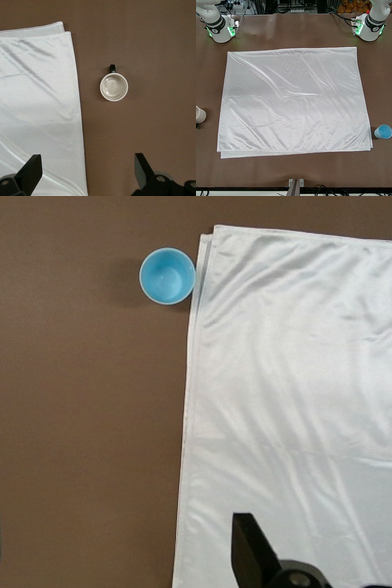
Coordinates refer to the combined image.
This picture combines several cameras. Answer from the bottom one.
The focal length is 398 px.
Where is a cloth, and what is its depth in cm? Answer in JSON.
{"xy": [343, 418], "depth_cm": 64.3}
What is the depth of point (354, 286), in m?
0.618
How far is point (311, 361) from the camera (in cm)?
63.4
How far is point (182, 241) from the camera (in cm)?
61.9
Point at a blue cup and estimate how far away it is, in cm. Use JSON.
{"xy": [167, 277], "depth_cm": 62.0}
